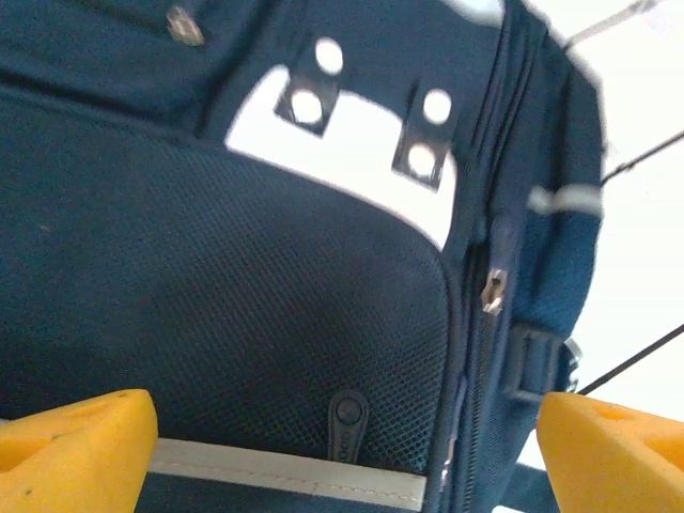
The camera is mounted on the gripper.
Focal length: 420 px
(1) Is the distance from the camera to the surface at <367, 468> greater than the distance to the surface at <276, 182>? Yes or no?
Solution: no
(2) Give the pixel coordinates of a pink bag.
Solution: No pink bag in view, so I can't say.
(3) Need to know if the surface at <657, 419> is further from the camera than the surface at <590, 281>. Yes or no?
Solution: no
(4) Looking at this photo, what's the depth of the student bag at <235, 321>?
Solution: 13.8 centimetres
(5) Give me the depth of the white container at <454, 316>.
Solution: There isn't a white container in this view.
